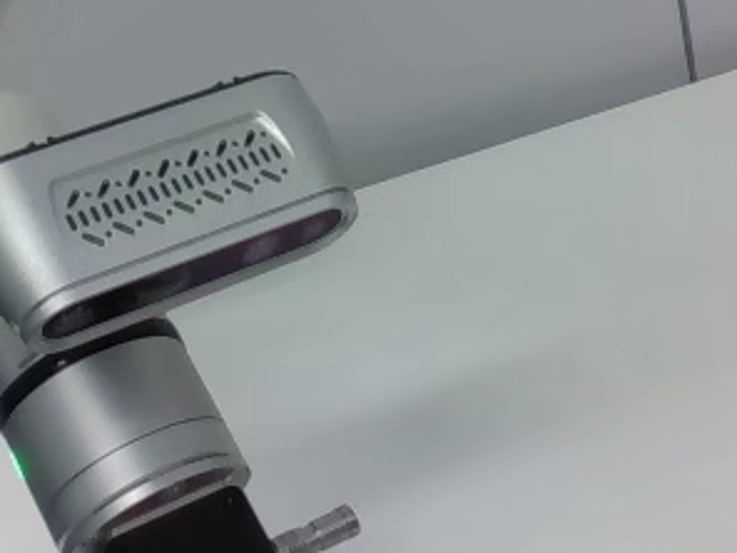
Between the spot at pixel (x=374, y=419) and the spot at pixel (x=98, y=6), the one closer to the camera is the spot at pixel (x=374, y=419).
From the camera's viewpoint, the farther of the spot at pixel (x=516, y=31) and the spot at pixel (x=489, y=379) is the spot at pixel (x=516, y=31).
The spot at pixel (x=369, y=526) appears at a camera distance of 537 mm.
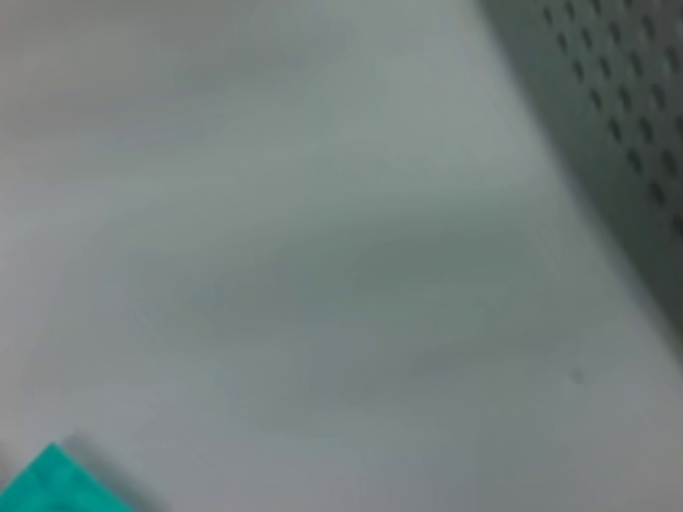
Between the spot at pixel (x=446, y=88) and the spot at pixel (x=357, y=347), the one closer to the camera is the spot at pixel (x=357, y=347).
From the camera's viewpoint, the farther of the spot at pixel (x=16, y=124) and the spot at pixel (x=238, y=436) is the spot at pixel (x=16, y=124).
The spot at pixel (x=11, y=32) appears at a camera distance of 300 mm.
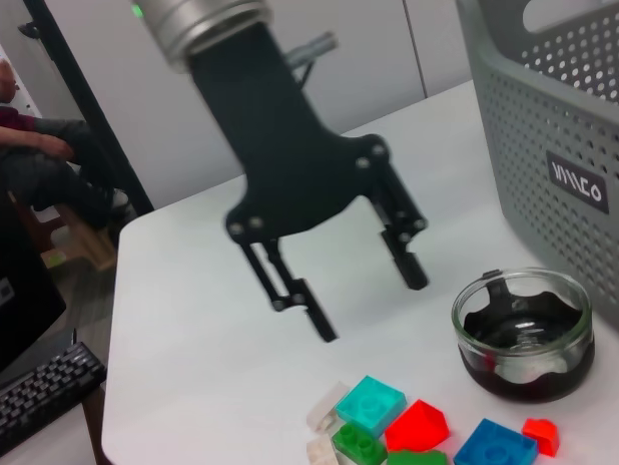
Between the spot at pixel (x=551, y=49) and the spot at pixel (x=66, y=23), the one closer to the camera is the spot at pixel (x=551, y=49).
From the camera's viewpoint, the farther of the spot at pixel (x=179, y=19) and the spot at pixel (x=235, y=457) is the spot at pixel (x=235, y=457).
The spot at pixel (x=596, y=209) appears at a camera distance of 316 mm.
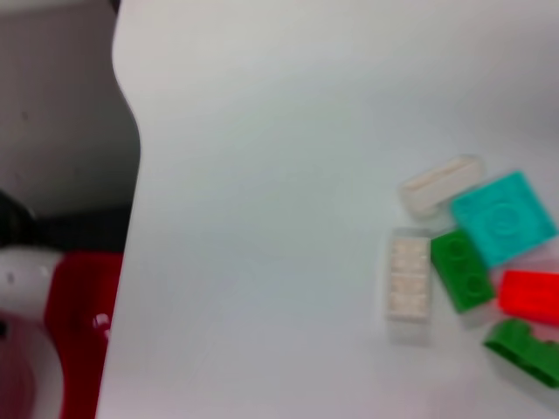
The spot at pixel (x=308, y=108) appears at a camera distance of 245 mm.
